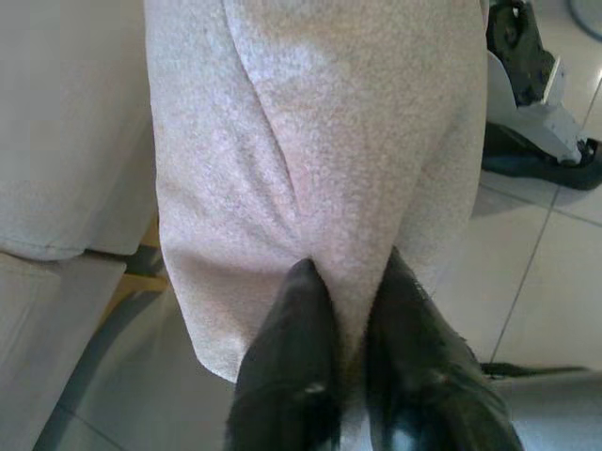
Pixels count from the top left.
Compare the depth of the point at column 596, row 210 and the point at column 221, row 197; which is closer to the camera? The point at column 221, row 197.
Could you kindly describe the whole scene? Two dark gripper fingers are pinching a piece of light greyish fabric that fills the middle of the view. Beneath it is a pale tiled floor, with beige upholstered furniture and light wooden parts on the left. A grey and black mechanical-looking object is on the right.
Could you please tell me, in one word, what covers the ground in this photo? Tiles
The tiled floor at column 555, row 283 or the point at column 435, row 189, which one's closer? The point at column 435, row 189.
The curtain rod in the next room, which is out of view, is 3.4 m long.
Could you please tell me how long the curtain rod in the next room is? The curtain rod in the next room is 3.4 m long.
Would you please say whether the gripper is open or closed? The gripper is closed, with its fingers pinching the fabric.
